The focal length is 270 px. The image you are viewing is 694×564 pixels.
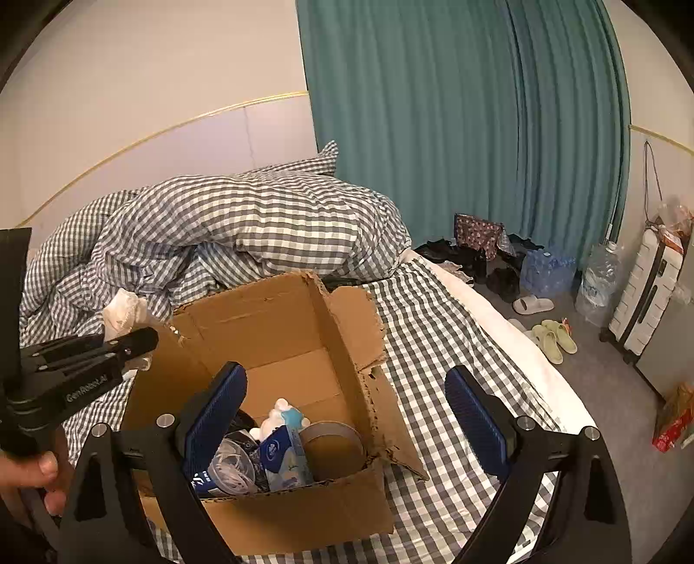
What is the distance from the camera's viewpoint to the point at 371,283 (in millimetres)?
525

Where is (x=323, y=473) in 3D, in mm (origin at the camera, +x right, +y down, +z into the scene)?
(-28, 212, 259)

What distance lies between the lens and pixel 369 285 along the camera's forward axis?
51.9 centimetres

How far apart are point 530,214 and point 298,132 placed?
1877 millimetres

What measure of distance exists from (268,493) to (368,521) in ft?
0.268

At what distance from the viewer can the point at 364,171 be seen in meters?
1.440

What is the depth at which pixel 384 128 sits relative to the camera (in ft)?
4.323

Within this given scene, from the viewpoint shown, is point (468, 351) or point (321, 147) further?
point (321, 147)

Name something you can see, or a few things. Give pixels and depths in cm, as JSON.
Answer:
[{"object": "cloth", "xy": [126, 310], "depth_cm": 14.0}, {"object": "teal curtain", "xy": [456, 122], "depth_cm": 140.6}, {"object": "tape roll", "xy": [332, 447], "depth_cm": 28.9}, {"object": "blue tissue pack", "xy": [284, 456], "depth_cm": 22.1}, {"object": "box", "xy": [278, 313], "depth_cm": 38.7}, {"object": "checked sheet", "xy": [434, 339], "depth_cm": 40.9}]

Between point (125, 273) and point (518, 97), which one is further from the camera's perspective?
point (518, 97)

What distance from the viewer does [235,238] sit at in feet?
1.215

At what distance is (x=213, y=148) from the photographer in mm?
1094

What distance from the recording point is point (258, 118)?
108.4 centimetres

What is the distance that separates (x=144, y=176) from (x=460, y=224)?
6.785 feet

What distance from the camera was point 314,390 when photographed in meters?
0.370

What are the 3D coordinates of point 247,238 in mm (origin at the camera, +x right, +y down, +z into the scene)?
(-144, -75, 363)

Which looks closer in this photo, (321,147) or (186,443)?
(186,443)

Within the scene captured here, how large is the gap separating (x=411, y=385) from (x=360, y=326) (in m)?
0.167
